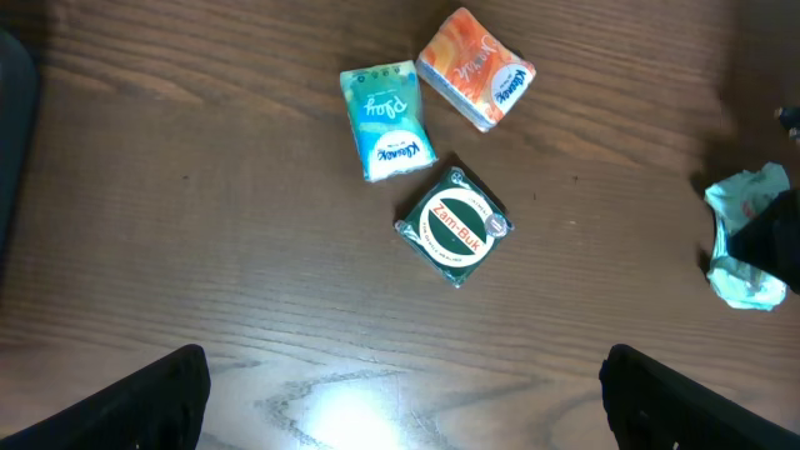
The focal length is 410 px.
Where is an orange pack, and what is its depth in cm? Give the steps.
Position in the image: (481, 76)
Endpoints: (434, 36), (513, 103)
Size in the image = √((513 - 434)² + (103 - 36)²) = 104 px
Physical size ≈ 7.3 cm
Depth = focal length · physical size / size in the image = 410 · 7.3 / 104 = 28.8 cm
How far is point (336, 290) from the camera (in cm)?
30.4
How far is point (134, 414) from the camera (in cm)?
7.5
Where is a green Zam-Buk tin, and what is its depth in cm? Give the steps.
Position in the image: (454, 226)
Endpoints: (426, 256), (485, 195)
Size in the image = √((485 - 426)² + (256 - 195)²) = 85 px
Physical size ≈ 6.1 cm
Depth = focal length · physical size / size in the image = 410 · 6.1 / 85 = 29.4 cm
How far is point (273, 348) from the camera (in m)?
0.299
